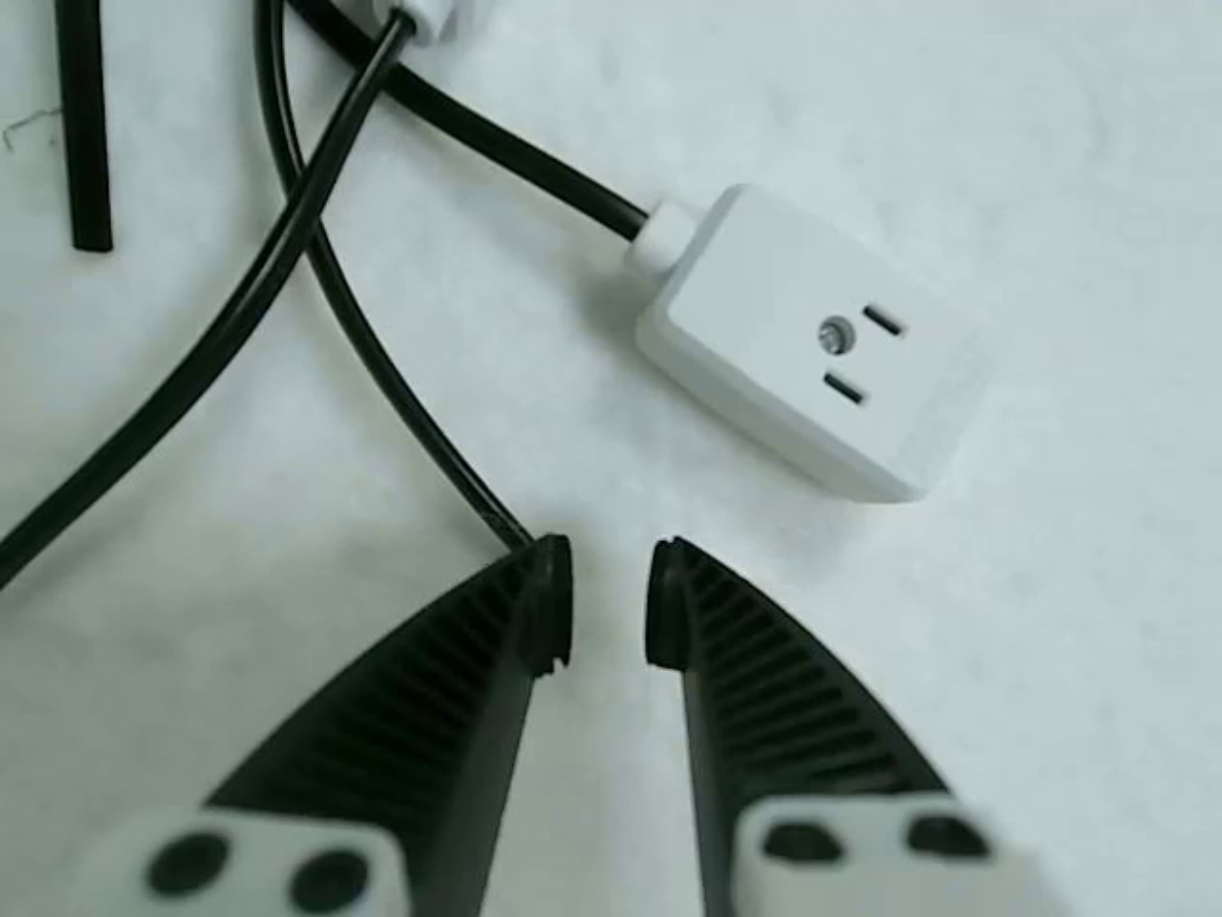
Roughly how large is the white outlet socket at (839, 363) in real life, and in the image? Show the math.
Physical size ~ 5.6 cm
Endpoints: (679, 258), (957, 440)
Apparent size = sqrt((957 - 679)**2 + (440 - 258)**2) = 332 px
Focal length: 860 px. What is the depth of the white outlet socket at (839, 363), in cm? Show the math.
Depth = focal length * physical size / apparent size = 860 * 5.6 / 332 = 14.5 cm
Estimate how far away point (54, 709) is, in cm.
14.8
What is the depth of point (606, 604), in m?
0.164
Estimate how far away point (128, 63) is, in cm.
15.4
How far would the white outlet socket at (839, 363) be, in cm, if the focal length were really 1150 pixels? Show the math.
Depth = focal length * physical size / apparent size = 1150 * 5.6 / 332 = 19.4 cm
